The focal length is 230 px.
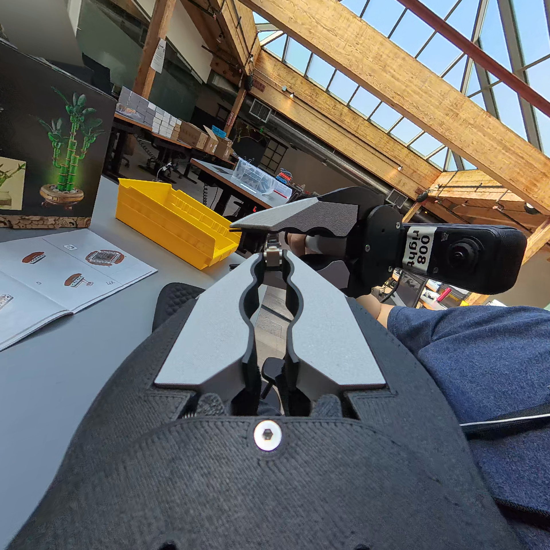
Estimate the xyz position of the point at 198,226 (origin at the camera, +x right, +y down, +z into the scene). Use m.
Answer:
(-0.253, -0.161, 0.765)

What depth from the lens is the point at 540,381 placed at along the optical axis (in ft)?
0.728

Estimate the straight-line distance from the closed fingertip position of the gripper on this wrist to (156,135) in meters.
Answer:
3.443

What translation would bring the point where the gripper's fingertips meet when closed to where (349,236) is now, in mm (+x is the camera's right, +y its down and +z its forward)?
(66, -19, 51)

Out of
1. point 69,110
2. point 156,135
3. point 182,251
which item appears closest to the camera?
point 69,110

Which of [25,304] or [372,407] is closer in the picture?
[372,407]

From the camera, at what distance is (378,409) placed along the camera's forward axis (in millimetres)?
58

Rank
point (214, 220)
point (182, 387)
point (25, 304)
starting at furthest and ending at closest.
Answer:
point (214, 220)
point (25, 304)
point (182, 387)

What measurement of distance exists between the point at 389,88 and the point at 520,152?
2.418m

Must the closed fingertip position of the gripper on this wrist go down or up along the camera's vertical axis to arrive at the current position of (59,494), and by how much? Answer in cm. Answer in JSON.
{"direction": "down", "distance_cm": 5.8}

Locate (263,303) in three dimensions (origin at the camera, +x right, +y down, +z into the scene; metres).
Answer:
(-0.106, 0.273, 2.208)

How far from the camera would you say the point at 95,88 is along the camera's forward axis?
386mm

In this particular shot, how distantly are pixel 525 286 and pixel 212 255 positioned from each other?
712.7 cm

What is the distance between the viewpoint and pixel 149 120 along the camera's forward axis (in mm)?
2785

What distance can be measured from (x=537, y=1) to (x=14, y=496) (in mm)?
7271

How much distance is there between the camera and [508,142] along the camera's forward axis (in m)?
3.744

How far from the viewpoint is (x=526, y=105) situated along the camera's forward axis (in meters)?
4.306

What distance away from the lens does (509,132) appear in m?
3.695

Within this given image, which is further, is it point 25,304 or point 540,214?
point 540,214

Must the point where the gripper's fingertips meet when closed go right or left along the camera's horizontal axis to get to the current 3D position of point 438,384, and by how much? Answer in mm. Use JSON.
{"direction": "right", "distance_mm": 191}

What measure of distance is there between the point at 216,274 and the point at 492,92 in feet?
22.963

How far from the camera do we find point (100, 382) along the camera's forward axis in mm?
275

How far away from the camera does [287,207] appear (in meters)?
0.158

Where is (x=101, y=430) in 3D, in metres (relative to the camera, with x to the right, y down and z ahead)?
(-0.041, 0.037, 0.055)

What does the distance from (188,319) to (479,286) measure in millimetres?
179

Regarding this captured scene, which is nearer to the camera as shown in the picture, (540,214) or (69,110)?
(69,110)

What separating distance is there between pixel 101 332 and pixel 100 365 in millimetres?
56
